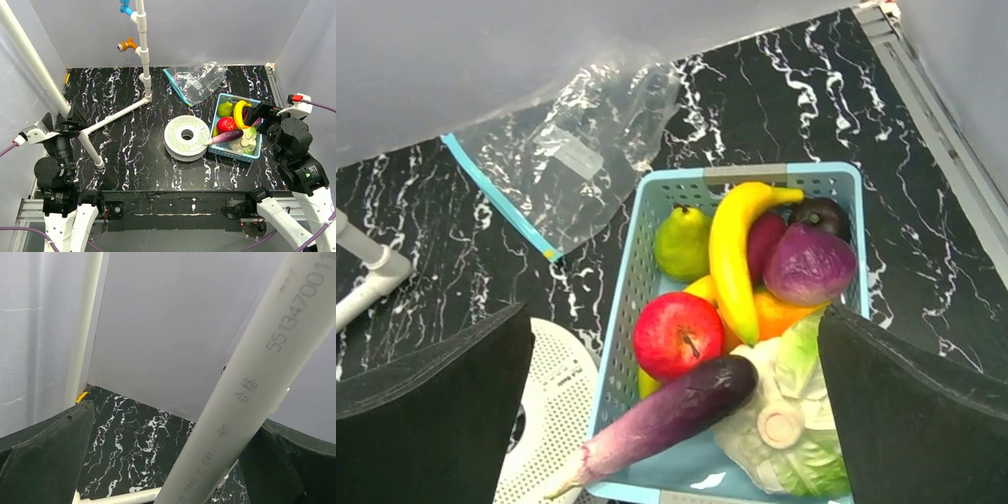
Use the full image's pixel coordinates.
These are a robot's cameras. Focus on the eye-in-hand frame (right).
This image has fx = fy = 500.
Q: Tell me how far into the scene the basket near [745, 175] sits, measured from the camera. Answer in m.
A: About 0.47 m from the camera.
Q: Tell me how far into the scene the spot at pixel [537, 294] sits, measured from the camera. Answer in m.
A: About 0.56 m from the camera.
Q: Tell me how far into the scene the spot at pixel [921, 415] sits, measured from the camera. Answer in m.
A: About 0.08 m from the camera.
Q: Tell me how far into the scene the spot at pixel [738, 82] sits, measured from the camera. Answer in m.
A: About 0.64 m from the camera.
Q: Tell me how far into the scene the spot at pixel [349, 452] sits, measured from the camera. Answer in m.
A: About 0.07 m from the camera.
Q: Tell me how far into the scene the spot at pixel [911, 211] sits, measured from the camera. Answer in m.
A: About 0.49 m from the camera.
